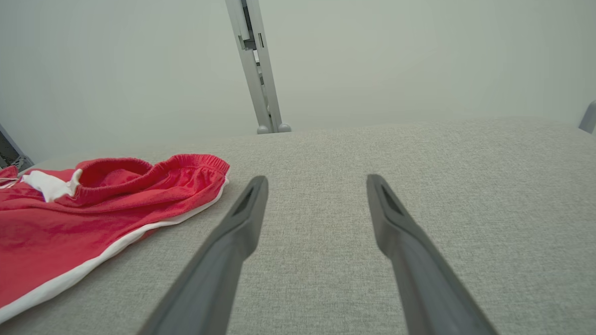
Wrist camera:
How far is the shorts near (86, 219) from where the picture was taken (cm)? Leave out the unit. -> 25.3
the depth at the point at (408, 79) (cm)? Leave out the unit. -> 66.2
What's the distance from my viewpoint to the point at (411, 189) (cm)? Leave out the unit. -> 26.1
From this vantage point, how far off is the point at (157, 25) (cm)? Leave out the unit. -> 66.1
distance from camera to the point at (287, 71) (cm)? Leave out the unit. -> 69.1
